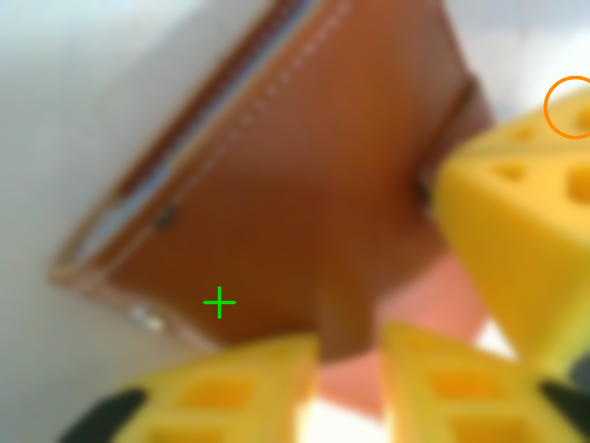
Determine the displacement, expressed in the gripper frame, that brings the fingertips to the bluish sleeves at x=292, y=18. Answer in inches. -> 0.4 inches left, 2.6 inches up, 0.5 inches forward
